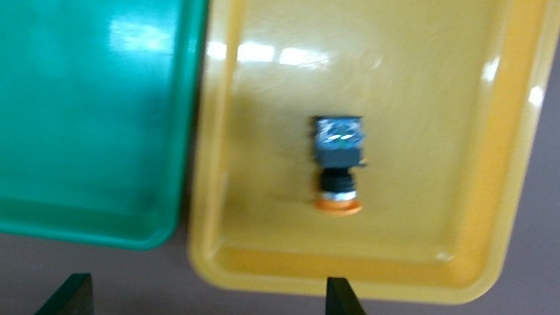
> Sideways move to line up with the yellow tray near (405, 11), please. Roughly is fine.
147 millimetres right
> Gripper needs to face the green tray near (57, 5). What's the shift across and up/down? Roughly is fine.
129 millimetres left, then 148 millimetres up
